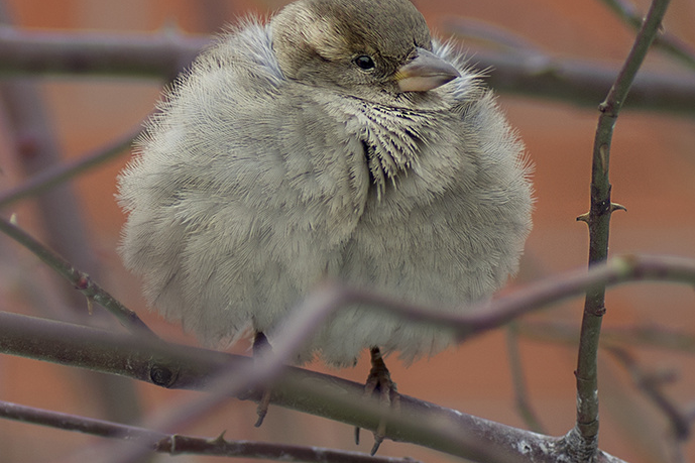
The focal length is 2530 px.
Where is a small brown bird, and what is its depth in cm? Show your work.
Position in the image: (325, 177)
Opposite edges: (127, 211), (519, 143)
Size in the image = √((519 − 127)² + (211 − 143)²) = 398 px
True size ≈ 8.6 cm
Depth = focal length × true size / size in the image = 2530 × 8.6 / 398 = 54.7 cm
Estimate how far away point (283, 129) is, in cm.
54.7
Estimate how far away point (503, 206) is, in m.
0.56
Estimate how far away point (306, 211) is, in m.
0.53
